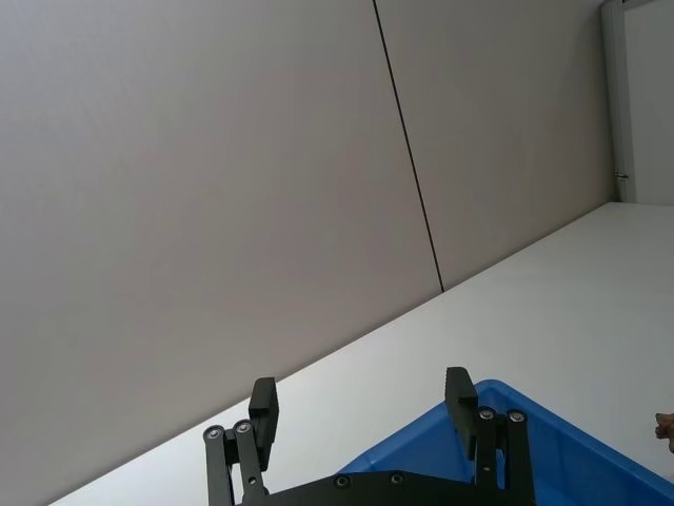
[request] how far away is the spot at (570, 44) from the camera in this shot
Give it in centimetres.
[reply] Approx. 69.7 centimetres.
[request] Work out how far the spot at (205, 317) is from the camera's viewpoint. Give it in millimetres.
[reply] Approx. 496 millimetres.
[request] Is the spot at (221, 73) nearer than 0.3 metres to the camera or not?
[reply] No.
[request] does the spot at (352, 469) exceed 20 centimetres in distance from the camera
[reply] Yes.
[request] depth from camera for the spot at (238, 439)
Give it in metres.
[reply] Approx. 0.143 metres.
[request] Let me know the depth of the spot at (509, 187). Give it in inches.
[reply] Approx. 27.1 inches.
